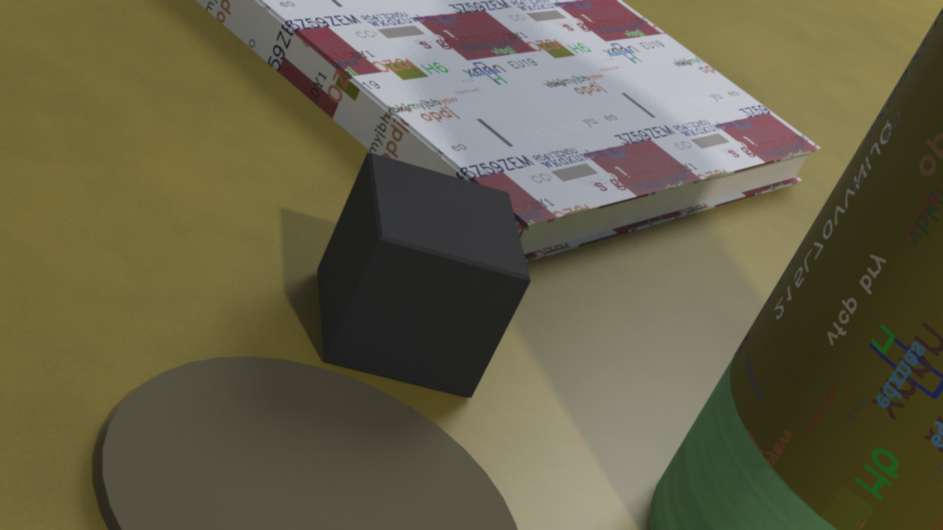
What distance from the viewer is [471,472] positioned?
0.370m

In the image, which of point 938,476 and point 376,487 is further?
point 376,487

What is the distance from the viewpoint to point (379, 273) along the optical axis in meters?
0.375

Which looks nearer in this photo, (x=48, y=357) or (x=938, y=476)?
(x=938, y=476)

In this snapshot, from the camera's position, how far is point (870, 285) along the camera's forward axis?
1.080ft

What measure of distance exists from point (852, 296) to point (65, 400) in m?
0.156

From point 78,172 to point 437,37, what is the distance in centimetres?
14.5

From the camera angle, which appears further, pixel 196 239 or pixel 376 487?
pixel 196 239

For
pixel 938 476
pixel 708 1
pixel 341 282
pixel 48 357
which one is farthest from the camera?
pixel 708 1

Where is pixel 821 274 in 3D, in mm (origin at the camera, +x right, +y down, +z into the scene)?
(69, 2, 343)

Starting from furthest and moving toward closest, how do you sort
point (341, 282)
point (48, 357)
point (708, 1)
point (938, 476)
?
point (708, 1)
point (341, 282)
point (48, 357)
point (938, 476)

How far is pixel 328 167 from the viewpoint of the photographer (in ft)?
1.511

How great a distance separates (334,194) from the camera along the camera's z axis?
0.450 metres

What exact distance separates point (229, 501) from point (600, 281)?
0.164 m

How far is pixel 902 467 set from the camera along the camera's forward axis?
329 millimetres

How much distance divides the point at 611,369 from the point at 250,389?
0.354ft

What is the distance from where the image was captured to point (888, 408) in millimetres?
328

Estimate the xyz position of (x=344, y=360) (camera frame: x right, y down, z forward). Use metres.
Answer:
(-0.029, 0.021, 0.388)

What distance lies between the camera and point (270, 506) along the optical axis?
0.336 meters

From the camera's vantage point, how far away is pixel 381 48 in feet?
1.637

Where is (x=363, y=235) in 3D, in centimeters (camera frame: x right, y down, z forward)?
(-2.4, -0.6, 38.3)

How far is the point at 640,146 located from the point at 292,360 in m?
0.168

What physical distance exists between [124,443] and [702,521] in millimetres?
122
